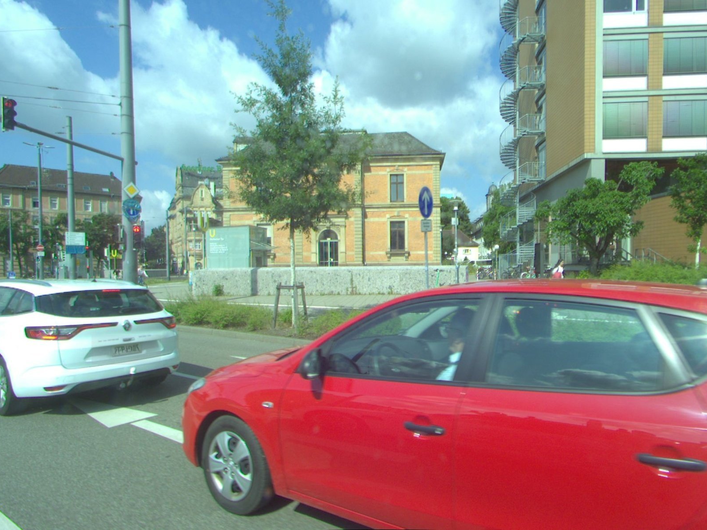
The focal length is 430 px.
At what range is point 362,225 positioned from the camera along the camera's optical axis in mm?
38937

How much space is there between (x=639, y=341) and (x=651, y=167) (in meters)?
24.2

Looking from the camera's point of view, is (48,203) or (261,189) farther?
(48,203)

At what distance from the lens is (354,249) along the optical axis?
38787mm

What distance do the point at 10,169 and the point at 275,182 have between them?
95769 mm

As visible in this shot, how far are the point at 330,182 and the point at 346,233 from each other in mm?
28157

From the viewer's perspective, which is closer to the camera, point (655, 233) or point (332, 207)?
point (332, 207)

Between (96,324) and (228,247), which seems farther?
(228,247)

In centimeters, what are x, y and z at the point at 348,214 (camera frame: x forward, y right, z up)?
(983, -10, 108)

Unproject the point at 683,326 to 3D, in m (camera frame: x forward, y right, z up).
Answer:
(1.63, 1.30, -0.23)

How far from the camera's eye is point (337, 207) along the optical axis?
372 inches

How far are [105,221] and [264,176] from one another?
84.1 meters

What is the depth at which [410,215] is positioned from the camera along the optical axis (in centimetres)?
3884

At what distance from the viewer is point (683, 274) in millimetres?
12879

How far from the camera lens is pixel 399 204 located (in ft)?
128

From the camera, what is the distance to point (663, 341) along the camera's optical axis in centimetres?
257

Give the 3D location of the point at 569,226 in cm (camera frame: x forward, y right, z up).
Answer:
(2459, 1261, 214)

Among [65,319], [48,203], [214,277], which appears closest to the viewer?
[65,319]

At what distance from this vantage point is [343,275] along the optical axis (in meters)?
21.4

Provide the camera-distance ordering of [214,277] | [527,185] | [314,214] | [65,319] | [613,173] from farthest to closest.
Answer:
1. [527,185]
2. [613,173]
3. [214,277]
4. [314,214]
5. [65,319]

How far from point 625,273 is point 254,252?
77.4 feet

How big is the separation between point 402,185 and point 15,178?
249ft

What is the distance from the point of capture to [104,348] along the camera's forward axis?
195 inches
